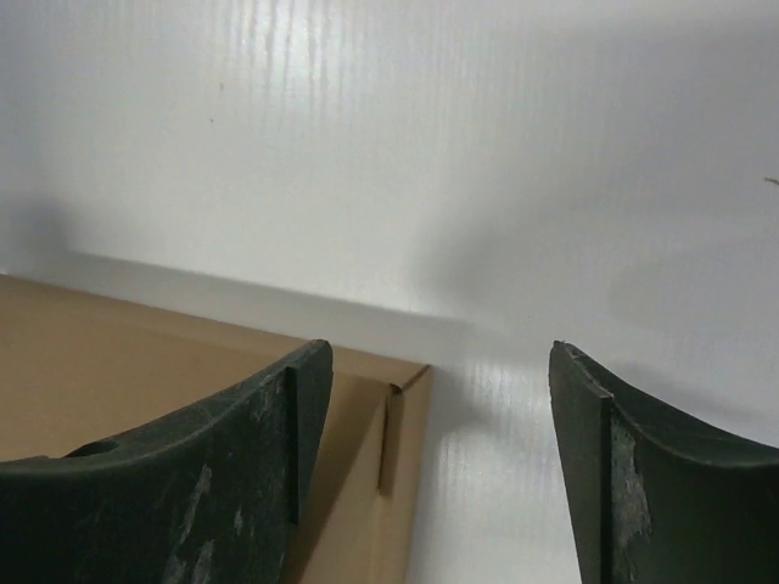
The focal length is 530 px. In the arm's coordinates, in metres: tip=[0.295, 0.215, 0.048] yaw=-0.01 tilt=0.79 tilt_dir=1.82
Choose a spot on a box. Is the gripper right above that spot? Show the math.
Box: pixel (80, 353)
Where the gripper would land: (471, 330)
Offset right in the image: about -0.127 m
Offset up in the image: about -0.007 m
Image right, in the arm's axes = (cos(yaw), sin(yaw)) = (cos(-0.01), sin(-0.01)) = (1.000, -0.010)
Image up, in the arm's axes = (-sin(yaw), cos(yaw)) = (0.010, 1.000)
Move = offset right * image right + offset up * image up = -0.127 * (1.000, -0.010) + (-0.007) * (0.010, 1.000) = (-0.127, -0.006) m
Target = tip + move = (0.295, 0.215) + (-0.127, -0.006) = (0.168, 0.209) m
Distance to move = sqrt((-0.127)^2 + (-0.006)^2) = 0.127 m
Lined up (within 0.02 m)? 0.127 >= 0.02, so no
